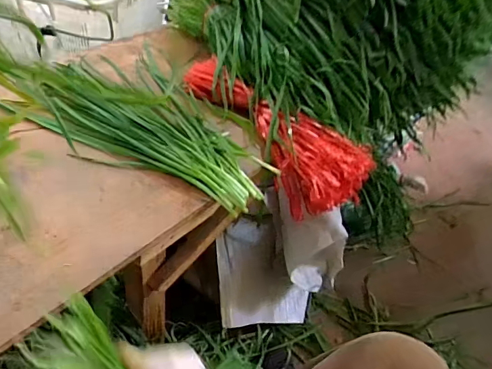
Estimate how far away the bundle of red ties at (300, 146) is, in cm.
65.6
